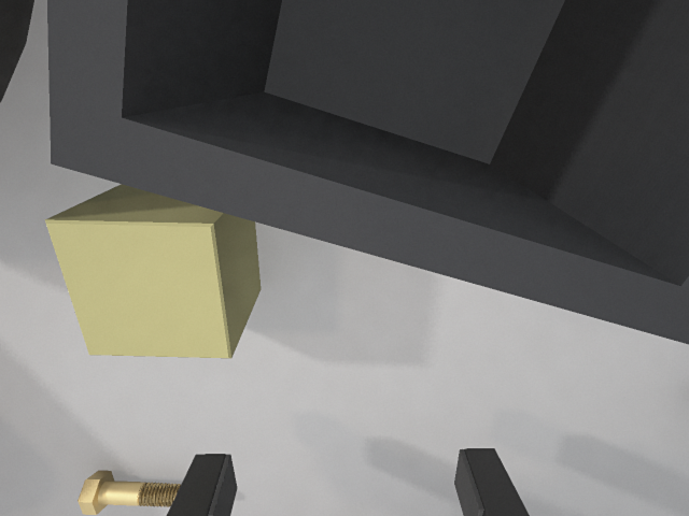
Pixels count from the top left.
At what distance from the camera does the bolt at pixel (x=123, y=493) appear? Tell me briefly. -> Approximately 143 millimeters.
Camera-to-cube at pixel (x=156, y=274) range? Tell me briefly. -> Maybe 77 millimeters.
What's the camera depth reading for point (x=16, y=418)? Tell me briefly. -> 140 millimeters.
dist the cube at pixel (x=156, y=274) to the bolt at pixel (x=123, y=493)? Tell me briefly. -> About 116 millimeters, straight-line.
